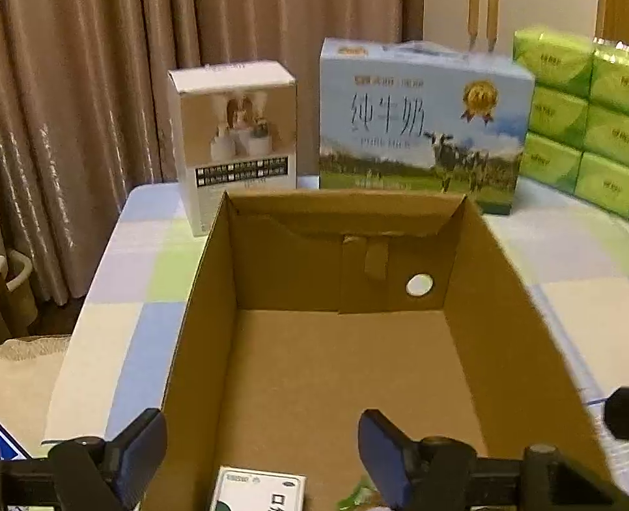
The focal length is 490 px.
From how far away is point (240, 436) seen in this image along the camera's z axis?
13.68 inches

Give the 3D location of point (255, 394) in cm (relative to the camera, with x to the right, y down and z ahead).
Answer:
(-4.7, 11.3, 38.3)

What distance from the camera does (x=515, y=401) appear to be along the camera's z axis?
11.84 inches

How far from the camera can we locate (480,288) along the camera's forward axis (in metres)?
0.380

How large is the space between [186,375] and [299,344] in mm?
185

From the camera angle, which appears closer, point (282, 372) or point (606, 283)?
point (282, 372)

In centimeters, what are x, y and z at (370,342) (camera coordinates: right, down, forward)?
(5.1, 7.8, 43.7)

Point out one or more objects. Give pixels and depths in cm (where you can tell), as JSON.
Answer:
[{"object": "open cardboard box", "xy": [206, 304]}, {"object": "white product box", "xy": [236, 141], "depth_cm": 53.4}, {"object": "small green wrapped candy", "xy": [359, 498], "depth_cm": 29.3}, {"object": "blue milk carton", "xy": [420, 120], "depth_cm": 58.9}]

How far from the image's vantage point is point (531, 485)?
0.248ft

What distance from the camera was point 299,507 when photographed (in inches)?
10.37

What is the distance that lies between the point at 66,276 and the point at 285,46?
110.1cm

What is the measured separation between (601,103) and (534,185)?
0.607 ft

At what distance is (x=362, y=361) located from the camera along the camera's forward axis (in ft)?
1.373

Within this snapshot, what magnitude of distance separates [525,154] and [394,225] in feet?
1.498

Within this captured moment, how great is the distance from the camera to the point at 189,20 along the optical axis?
125.8 centimetres

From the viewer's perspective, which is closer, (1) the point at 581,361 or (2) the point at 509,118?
(1) the point at 581,361

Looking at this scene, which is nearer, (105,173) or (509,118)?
(509,118)

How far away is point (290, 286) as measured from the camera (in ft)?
1.490
